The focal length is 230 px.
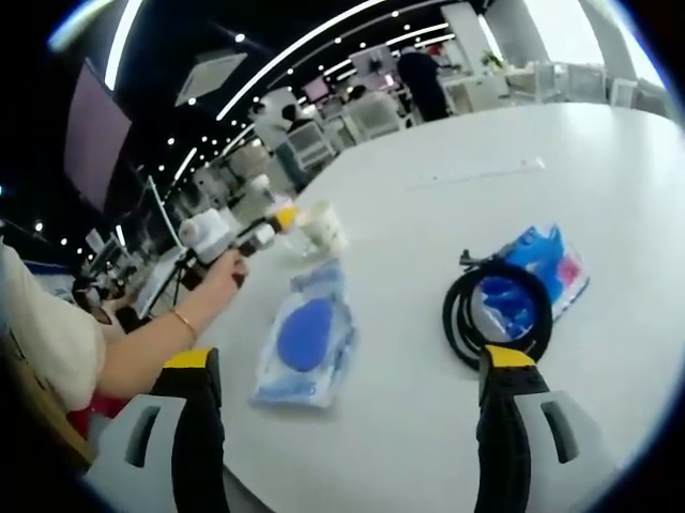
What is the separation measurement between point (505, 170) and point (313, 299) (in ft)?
1.351

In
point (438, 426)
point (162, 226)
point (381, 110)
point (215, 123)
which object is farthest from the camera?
point (215, 123)

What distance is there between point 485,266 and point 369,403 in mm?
169

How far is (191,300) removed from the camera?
269mm

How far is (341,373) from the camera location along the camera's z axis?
212mm

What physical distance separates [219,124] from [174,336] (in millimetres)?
5310

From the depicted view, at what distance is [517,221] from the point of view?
243mm

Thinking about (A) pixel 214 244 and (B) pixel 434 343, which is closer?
(B) pixel 434 343

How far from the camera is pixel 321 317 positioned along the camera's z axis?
0.280 m

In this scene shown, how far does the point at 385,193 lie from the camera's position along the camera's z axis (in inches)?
18.93

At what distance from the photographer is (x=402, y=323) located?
0.757ft

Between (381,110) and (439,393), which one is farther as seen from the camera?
(381,110)

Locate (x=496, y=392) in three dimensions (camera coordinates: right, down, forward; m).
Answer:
(0.055, 0.053, 0.059)

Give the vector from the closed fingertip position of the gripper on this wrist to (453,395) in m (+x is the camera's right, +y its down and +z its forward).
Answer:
(0.077, 0.066, 0.020)

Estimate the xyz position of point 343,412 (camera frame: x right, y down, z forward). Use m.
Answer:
(-0.005, 0.156, 0.181)

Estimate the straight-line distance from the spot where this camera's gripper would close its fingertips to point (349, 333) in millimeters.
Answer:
126

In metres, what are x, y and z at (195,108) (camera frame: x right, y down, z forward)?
(-2.831, -2.672, 2.866)

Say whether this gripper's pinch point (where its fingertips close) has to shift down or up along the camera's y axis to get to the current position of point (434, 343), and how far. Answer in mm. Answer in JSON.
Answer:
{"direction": "down", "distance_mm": 33}

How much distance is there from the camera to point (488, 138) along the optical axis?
464mm

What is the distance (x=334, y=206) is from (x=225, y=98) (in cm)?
470.5

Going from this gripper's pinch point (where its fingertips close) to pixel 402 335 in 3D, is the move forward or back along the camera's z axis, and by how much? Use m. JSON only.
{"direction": "forward", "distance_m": 0.092}

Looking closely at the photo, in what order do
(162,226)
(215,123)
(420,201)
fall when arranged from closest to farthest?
(420,201)
(162,226)
(215,123)

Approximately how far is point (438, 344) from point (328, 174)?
2.534 feet

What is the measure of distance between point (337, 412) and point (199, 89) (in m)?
3.813

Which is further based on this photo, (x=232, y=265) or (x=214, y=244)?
(x=232, y=265)

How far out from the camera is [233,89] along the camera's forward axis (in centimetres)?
316.8

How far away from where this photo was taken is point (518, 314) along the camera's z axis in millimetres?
158
